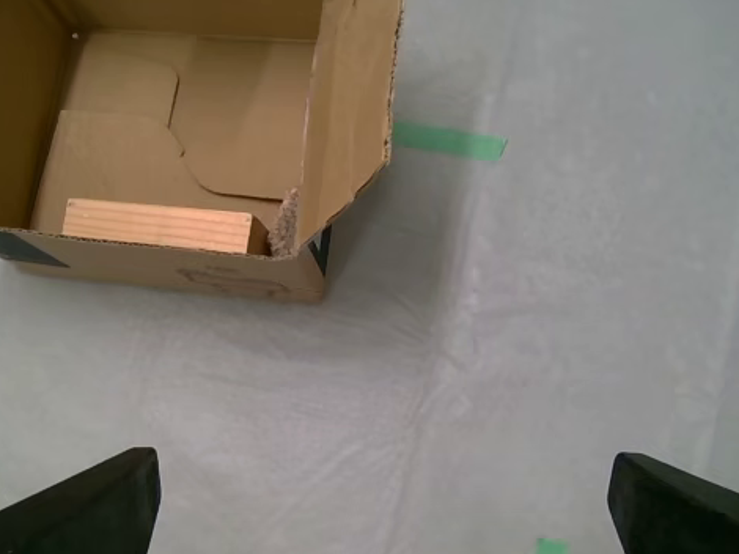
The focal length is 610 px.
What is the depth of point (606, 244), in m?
0.373
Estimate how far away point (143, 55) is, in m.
0.430
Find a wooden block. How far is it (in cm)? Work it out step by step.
Position in the image: (90, 219)
Edge pixels: (65, 218), (266, 235)
Apparent span = sqrt((266 - 65)**2 + (235 - 218)**2) = 202 px
True span ~ 12.0 cm
Depth = focal length * true span / apparent span = 610 * 12.0 / 202 = 36.2 cm
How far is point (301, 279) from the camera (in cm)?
33.3
